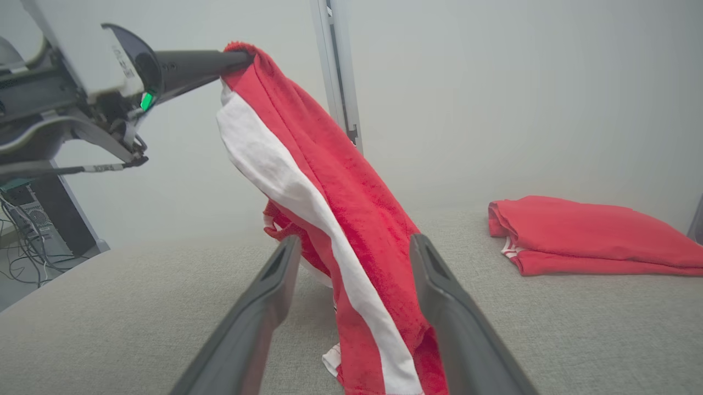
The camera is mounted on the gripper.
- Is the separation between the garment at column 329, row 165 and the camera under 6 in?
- no
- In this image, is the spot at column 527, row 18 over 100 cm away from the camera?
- no
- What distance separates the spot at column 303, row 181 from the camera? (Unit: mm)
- 169 mm
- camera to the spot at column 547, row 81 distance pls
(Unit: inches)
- 24.2 in
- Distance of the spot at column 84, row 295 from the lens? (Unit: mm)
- 381 mm
